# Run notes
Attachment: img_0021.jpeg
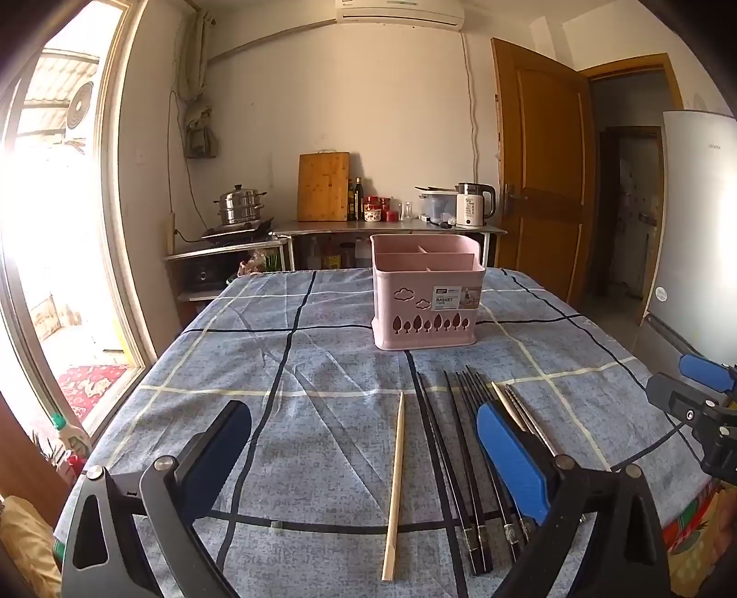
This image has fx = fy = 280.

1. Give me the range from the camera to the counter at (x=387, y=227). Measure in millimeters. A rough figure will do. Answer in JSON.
{"answer_mm": 1388}
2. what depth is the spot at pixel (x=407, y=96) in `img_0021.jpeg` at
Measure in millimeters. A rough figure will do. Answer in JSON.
{"answer_mm": 1341}
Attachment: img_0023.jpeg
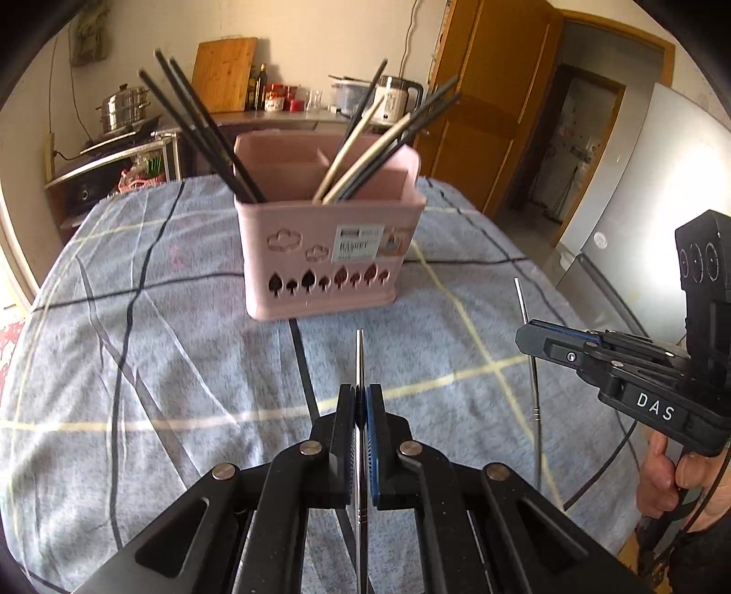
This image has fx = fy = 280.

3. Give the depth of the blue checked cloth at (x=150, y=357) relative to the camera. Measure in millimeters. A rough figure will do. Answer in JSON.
{"answer_mm": 184}
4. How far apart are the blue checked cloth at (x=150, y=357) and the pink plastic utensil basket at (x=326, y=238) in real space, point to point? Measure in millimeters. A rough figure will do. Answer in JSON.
{"answer_mm": 176}
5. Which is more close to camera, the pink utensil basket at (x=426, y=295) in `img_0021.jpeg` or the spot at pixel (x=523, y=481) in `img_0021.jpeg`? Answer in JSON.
{"answer": "spot at pixel (x=523, y=481) in `img_0021.jpeg`"}
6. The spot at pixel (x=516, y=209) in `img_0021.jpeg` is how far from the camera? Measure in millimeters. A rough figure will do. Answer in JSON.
{"answer_mm": 1337}
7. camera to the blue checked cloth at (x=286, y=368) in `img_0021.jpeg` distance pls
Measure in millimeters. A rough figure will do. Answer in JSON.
{"answer_mm": 341}
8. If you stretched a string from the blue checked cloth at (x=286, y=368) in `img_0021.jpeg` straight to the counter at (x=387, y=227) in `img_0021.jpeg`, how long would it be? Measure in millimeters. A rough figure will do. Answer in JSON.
{"answer_mm": 1198}
